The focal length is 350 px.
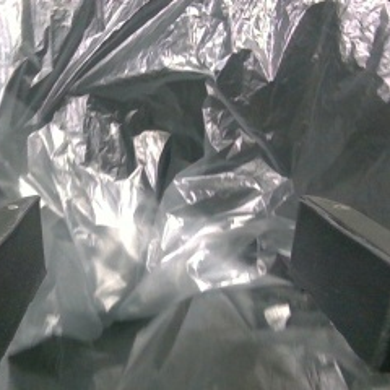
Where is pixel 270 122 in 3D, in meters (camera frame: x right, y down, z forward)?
(0.040, -0.040, 0.202)

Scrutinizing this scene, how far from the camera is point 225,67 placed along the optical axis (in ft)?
0.64

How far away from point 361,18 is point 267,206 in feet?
0.33

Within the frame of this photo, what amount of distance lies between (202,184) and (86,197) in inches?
2.88

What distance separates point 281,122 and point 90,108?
112 mm

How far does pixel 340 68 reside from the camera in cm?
17.6

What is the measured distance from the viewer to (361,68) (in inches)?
6.63

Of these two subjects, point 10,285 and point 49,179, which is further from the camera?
point 49,179

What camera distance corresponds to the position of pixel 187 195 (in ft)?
0.73

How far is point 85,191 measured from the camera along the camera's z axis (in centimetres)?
21.8

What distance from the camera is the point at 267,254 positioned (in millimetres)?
192

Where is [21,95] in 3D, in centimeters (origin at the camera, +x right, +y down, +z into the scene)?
(-9.8, -5.7, 18.9)

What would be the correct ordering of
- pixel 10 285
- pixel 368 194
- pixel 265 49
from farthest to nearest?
pixel 265 49 → pixel 368 194 → pixel 10 285

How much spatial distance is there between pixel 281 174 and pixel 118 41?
0.391ft

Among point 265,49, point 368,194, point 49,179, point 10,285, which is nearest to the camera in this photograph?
point 10,285

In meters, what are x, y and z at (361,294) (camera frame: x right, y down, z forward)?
(0.035, 0.021, 0.080)

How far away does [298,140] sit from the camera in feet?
0.65

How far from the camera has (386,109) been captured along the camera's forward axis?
16.1 centimetres

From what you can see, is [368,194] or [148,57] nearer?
[368,194]

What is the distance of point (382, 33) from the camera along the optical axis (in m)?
0.16

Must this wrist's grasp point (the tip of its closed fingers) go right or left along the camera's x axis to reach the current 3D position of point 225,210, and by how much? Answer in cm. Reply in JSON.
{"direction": "right", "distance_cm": 2.7}

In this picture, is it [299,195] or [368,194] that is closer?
[368,194]

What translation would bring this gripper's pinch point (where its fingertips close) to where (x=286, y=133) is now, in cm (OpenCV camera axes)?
(5.8, -4.2, 8.9)

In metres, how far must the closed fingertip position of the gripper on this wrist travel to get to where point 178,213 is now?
0.11

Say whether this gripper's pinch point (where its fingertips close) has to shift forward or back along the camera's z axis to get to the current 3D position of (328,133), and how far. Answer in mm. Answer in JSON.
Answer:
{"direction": "forward", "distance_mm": 73}

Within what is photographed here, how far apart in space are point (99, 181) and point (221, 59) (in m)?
0.10

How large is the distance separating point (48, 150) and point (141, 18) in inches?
3.73
